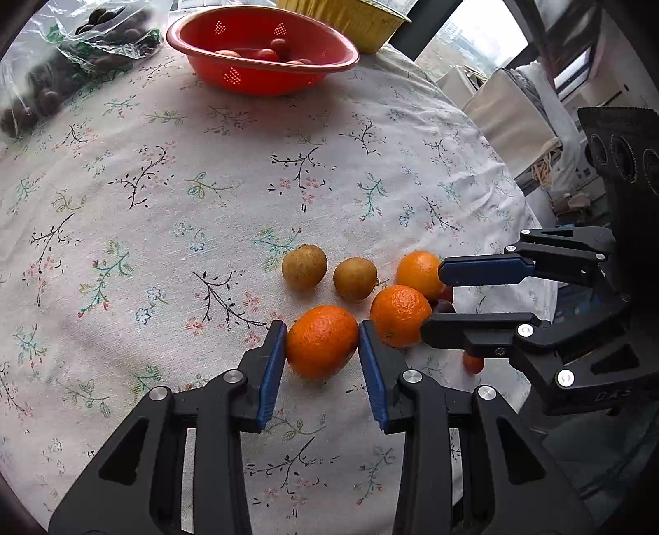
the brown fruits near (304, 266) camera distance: 13.8 centimetres
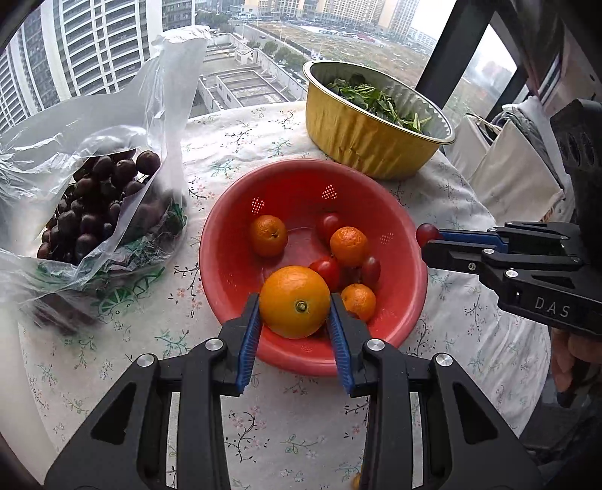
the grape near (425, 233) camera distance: 14.4 centimetres
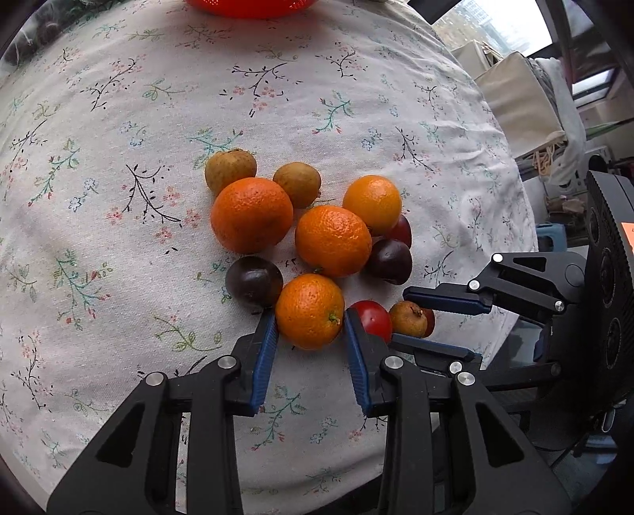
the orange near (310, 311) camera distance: 10.7 centimetres
